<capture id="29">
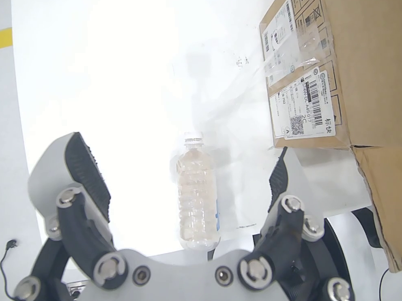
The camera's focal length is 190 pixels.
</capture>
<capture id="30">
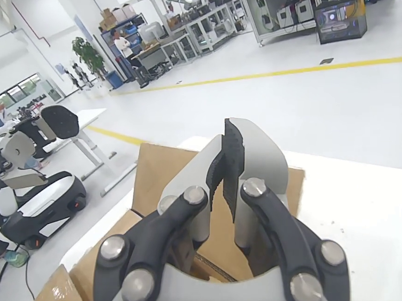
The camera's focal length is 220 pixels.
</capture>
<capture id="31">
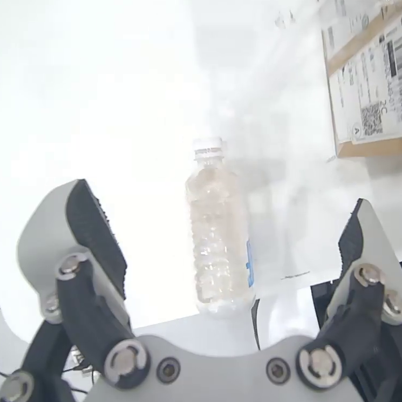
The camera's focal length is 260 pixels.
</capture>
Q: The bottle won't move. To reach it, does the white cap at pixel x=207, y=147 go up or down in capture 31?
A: down
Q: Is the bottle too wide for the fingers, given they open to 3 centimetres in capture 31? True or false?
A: true
